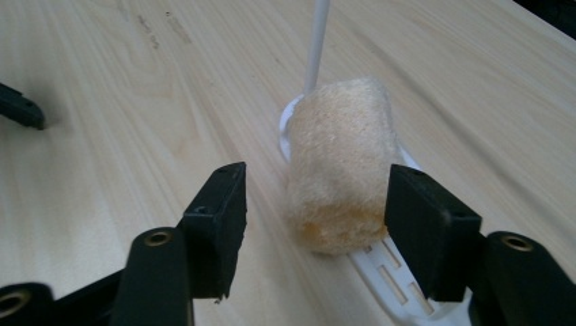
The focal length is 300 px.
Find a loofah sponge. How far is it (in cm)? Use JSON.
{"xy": [343, 135], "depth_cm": 14.3}
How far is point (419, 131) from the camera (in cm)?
22.1
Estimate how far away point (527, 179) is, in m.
0.204
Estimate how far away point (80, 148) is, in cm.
20.3
